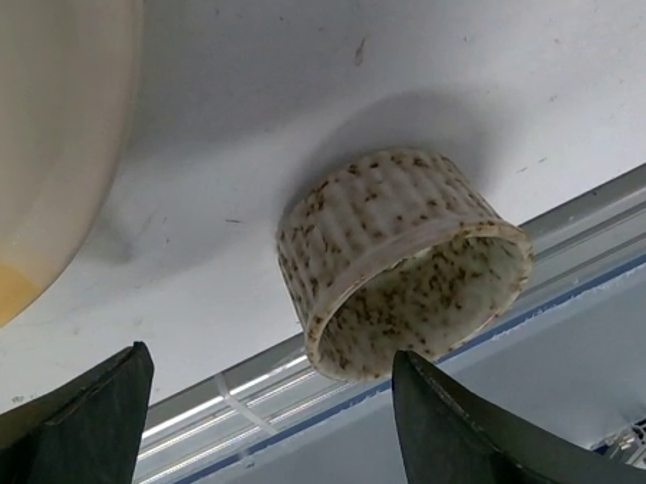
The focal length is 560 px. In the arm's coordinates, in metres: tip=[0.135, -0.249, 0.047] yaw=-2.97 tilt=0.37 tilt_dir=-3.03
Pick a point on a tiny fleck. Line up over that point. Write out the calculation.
Tiny fleck: pixel (361, 49)
Going straight down, the gripper lands at: (225, 248)
Offset right in the picture ≈ 0.039 m
Offset up in the picture ≈ 0.058 m
Picture right, in the arm's axes = (cos(yaw), sin(yaw)) = (cos(-2.97), sin(-2.97)) = (-0.985, -0.171)
Picture up, in the arm's axes = (-sin(yaw), cos(yaw)) = (0.171, -0.985)
Move = offset right · picture right + offset up · picture up = 0.039 · (-0.985, -0.171) + 0.058 · (0.171, -0.985) = (-0.028, -0.064) m
New position = tip + move = (0.135, -0.249) + (-0.028, -0.064) = (0.107, -0.313) m
Length of the move = √((-0.028)² + (-0.064)²) = 0.070 m
Lined up to begin with (within 0.02 m)? 0.070 ≥ 0.02, so no
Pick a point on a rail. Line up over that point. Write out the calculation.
Rail: pixel (639, 203)
Going straight down, the gripper lands at: (225, 248)
Offset right in the picture ≈ 0.180 m
Offset up in the picture ≈ -0.034 m (measured parallel to the ground, though from here the point appears above the landing spot)
Picture right, in the arm's axes = (cos(yaw), sin(yaw)) = (cos(-2.97), sin(-2.97)) = (-0.985, -0.171)
Picture up, in the arm's axes = (-sin(yaw), cos(yaw)) = (0.171, -0.985)
Move = offset right · picture right + offset up · picture up = 0.180 · (-0.985, -0.171) + (-0.034) · (0.171, -0.985) = (-0.183, 0.003) m
New position = tip + move = (0.135, -0.249) + (-0.183, 0.003) = (-0.048, -0.246) m
Length of the move = √((-0.183)² + 0.003²) = 0.183 m
Lined up to begin with (within 0.02 m)? 0.183 ≥ 0.02, so no
